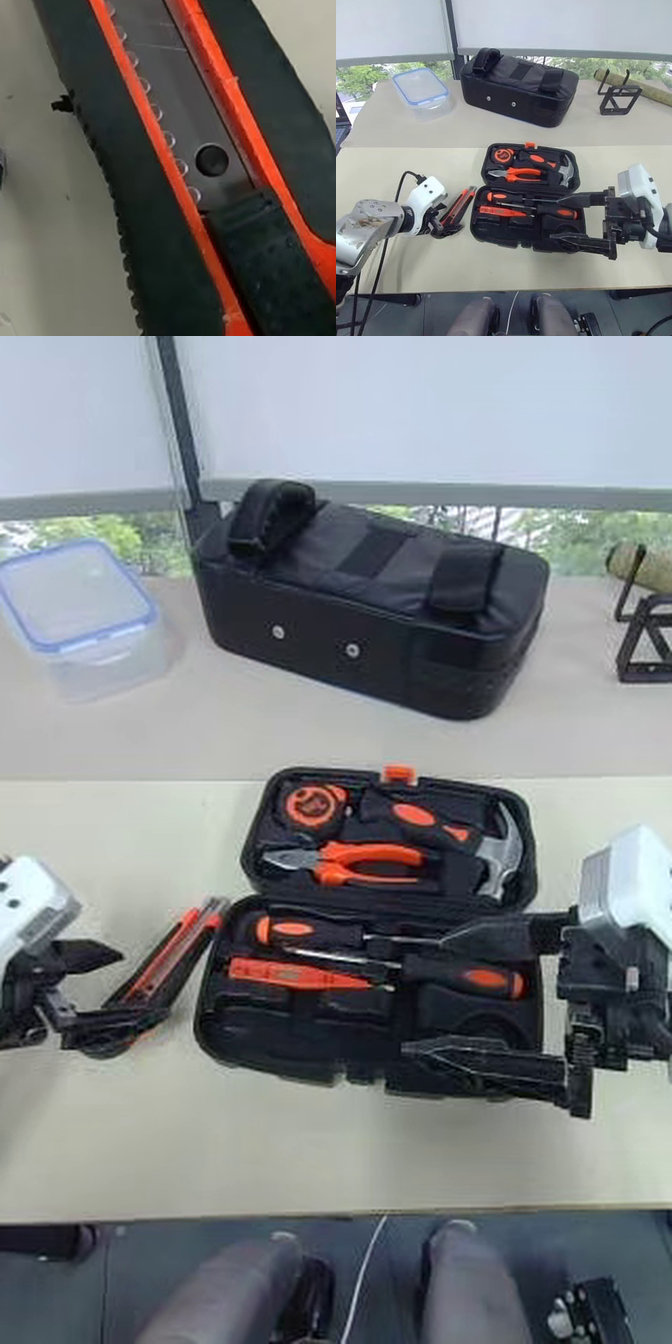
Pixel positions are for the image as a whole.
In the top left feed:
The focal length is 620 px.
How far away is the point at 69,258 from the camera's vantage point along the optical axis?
9.7 centimetres

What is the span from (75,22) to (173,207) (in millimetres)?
31

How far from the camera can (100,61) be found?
0.089 m

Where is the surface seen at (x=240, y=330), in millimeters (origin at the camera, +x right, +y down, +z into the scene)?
(9, 21, 80)

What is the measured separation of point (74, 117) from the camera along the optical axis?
102 mm

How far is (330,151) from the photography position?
0.087 meters

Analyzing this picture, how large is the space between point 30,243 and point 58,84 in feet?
0.087

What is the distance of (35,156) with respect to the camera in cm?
10.0

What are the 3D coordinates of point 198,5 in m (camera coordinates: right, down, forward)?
(0.004, -0.024, 0.090)

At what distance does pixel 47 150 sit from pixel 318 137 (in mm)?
43

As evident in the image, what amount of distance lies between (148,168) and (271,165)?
17 mm

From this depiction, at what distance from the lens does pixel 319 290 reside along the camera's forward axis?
0.267 ft

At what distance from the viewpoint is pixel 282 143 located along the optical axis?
0.087 metres

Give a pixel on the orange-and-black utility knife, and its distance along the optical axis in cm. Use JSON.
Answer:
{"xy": [176, 154], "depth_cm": 8.7}

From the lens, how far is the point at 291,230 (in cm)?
8.3
